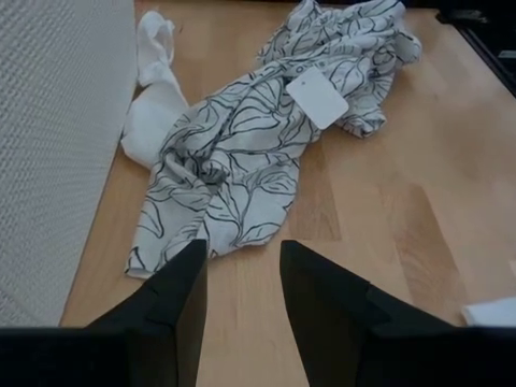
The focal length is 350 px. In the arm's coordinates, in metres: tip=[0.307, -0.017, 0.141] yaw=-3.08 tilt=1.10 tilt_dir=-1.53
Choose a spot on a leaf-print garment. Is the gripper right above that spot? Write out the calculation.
Leaf-print garment: pixel (221, 192)
Where the gripper would land: (222, 386)
Offset right in the image ≈ 0.000 m
Offset up in the image ≈ 0.130 m
Image right, in the arm's axes = (cos(yaw), sin(yaw)) = (cos(-3.08), sin(-3.08)) = (-0.998, -0.062)
Image up, in the arm's axes = (-sin(yaw), cos(yaw)) = (0.062, -0.998)
Move = offset right · image right + offset up · image up = 0.000 · (-0.998, -0.062) + 0.130 · (0.062, -0.998) = (0.008, -0.130) m
New position = tip + move = (0.307, -0.017) + (0.008, -0.130) = (0.315, -0.147) m
Length of the move = √(0.008² + (-0.130)²) = 0.130 m
Lined up (within 0.02 m)? 0.130 ≥ 0.02, so no
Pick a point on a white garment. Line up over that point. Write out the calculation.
White garment: pixel (159, 106)
Where the gripper would land: (222, 386)
Offset right in the image ≈ -0.064 m
Offset up in the image ≈ 0.258 m
Image right, in the arm's axes = (cos(yaw), sin(yaw)) = (cos(-3.08), sin(-3.08)) = (-0.998, -0.062)
Image up, in the arm's axes = (-sin(yaw), cos(yaw)) = (0.062, -0.998)
Move = offset right · image right + offset up · image up = -0.064 · (-0.998, -0.062) + 0.258 · (0.062, -0.998) = (0.080, -0.254) m
New position = tip + move = (0.307, -0.017) + (0.080, -0.254) = (0.387, -0.271) m
Length of the move = √(0.080² + (-0.254)²) = 0.266 m
Lined up before the move (within 0.02 m)? 0.266 ≥ 0.02, so no
